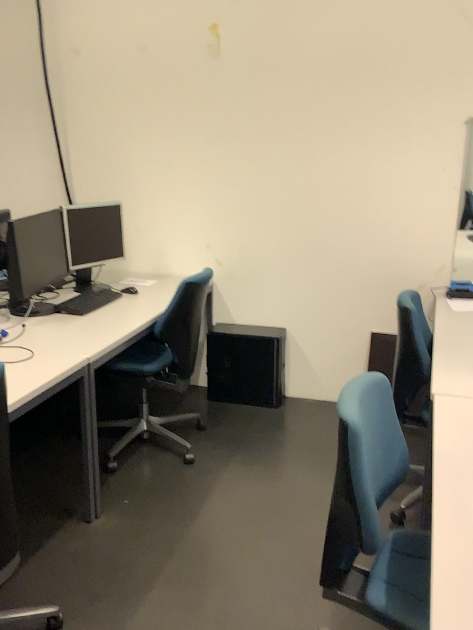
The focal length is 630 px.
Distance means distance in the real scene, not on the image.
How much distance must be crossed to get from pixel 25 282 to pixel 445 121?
240 cm

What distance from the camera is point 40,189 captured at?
165 inches

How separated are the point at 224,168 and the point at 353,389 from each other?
242 centimetres

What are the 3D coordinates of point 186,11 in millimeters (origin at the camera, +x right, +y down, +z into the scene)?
(-284, -1723, 3628)

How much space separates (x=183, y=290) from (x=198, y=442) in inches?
33.9

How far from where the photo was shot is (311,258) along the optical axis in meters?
3.78

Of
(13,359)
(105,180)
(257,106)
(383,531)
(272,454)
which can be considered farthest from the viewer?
(105,180)

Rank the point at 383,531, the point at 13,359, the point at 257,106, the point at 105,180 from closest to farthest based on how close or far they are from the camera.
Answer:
1. the point at 383,531
2. the point at 13,359
3. the point at 257,106
4. the point at 105,180

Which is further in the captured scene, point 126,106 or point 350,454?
point 126,106

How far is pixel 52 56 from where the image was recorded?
3905mm

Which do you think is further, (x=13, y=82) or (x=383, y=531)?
(x=13, y=82)

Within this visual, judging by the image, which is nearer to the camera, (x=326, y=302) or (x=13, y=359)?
(x=13, y=359)

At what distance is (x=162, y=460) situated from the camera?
10.4 feet

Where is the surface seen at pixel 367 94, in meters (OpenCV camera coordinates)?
(0.71, -1.19, 3.47)

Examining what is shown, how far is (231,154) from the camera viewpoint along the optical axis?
148 inches

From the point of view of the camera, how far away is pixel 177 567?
91.7 inches

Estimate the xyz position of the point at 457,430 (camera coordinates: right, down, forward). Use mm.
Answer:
(630, 330, 1807)

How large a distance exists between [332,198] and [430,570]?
8.84 ft

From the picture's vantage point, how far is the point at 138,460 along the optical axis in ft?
10.4

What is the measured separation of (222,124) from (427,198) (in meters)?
1.25

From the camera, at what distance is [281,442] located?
3384 millimetres

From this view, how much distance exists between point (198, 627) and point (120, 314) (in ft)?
4.83

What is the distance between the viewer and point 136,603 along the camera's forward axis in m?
2.14
